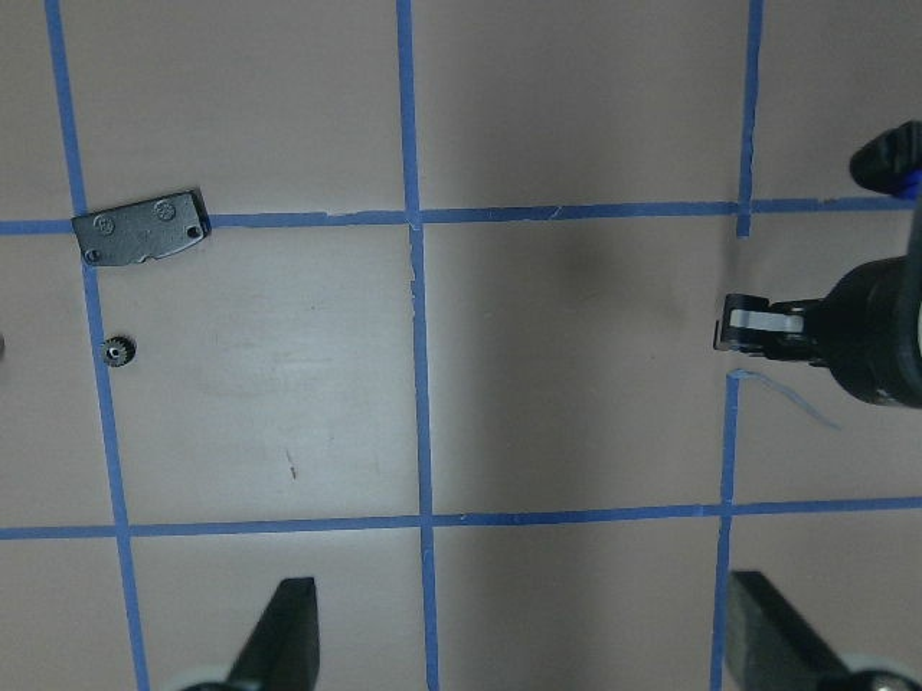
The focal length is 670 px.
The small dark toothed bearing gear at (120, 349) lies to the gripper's left.
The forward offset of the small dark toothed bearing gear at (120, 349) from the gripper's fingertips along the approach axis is 0.33 meters.
